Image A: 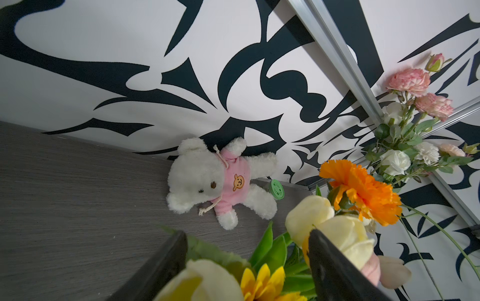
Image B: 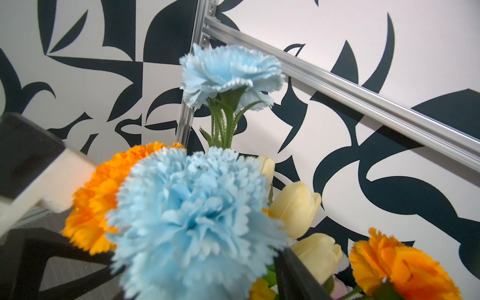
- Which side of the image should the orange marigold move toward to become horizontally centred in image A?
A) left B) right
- A) left
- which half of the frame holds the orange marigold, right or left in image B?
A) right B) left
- B) left
